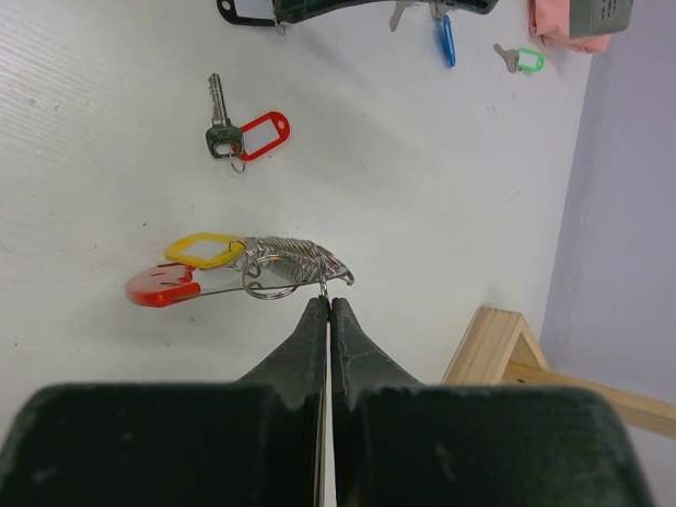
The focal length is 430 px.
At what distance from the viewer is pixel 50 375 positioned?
218mm

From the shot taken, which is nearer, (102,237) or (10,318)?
(10,318)

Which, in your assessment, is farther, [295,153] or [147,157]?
[295,153]

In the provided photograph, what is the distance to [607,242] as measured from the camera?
61.4 centimetres

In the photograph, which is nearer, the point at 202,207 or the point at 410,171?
the point at 202,207

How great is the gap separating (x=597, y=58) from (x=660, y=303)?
1.333 feet

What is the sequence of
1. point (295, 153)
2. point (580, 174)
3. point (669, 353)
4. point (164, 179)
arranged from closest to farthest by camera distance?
point (164, 179) → point (295, 153) → point (669, 353) → point (580, 174)

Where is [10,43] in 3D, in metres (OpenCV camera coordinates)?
(-0.155, -0.099, 0.201)

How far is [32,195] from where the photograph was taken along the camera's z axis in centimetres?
20.9

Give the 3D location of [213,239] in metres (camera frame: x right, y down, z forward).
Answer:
(-0.078, -0.009, 0.269)

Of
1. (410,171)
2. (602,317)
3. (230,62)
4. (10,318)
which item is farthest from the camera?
(602,317)

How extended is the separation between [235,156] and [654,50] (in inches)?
27.36

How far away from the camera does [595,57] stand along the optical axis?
692mm

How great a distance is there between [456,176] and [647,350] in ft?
1.17

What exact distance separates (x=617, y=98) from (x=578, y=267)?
27.4 cm

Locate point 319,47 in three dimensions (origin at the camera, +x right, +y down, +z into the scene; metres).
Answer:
(-0.014, -0.154, 0.321)

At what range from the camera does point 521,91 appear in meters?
0.53

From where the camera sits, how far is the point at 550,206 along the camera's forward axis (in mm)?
611

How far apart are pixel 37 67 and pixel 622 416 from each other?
1.862ft

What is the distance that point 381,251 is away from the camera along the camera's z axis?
1.249ft

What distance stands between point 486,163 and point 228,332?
0.35 metres

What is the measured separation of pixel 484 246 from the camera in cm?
49.6

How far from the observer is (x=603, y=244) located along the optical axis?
2.028 ft
